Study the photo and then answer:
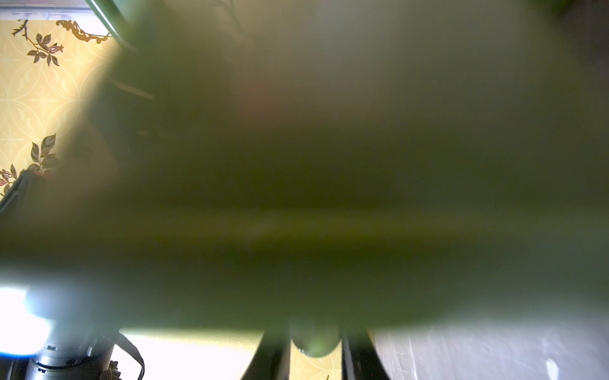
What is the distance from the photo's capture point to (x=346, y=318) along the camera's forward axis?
0.080 meters

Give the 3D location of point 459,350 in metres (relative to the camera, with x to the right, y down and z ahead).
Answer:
(0.107, 0.107, 0.154)

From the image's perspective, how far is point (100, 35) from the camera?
21.90 inches

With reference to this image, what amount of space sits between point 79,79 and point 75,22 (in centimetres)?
14.3

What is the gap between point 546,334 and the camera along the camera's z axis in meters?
0.098

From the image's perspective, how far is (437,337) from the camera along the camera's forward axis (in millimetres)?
182

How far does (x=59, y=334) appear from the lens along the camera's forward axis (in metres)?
0.191

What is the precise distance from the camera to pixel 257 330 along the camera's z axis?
0.099 meters

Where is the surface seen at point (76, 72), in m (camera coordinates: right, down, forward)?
(-0.604, -0.287, 0.551)

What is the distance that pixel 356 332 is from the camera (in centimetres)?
7.8

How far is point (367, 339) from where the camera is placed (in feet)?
0.232

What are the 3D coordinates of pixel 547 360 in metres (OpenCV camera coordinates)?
(0.108, 0.073, 0.098)

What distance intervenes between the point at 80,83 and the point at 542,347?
0.893 m

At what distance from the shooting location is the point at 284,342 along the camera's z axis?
7.4 cm

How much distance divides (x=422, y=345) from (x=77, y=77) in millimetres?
890
